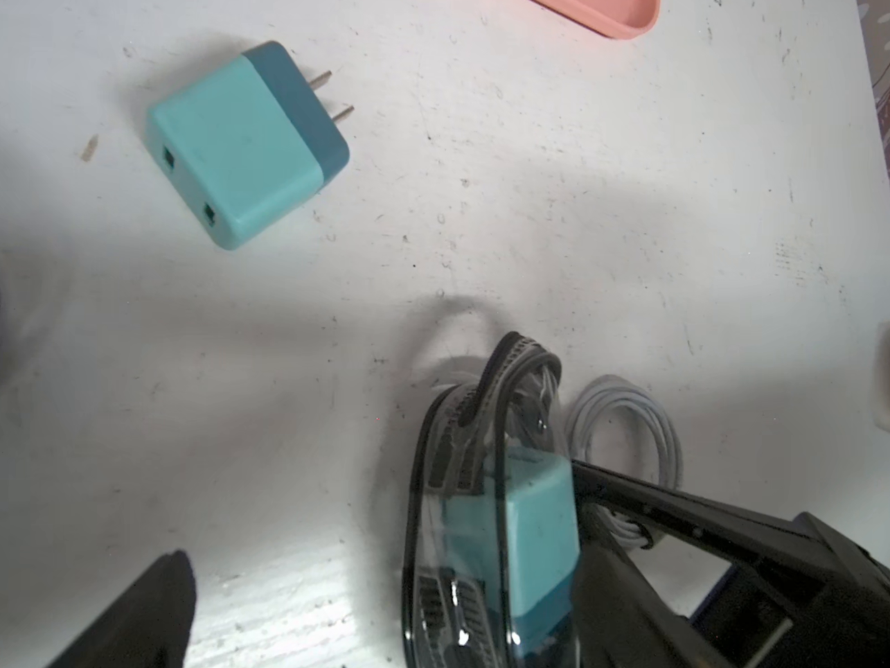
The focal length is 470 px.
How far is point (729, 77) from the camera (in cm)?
33.1
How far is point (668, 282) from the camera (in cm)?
26.2
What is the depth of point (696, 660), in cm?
6.9
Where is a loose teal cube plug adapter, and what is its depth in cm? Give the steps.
Position in the image: (245, 145)
Opposite edges: (176, 190), (316, 95)
Span in the image = sqrt((316 - 176)**2 + (190 - 95)**2) = 169 px
Physical span ~ 4.9 cm
Distance from the camera = focal length * physical span / span in the image = 470 * 4.9 / 169 = 13.6 cm
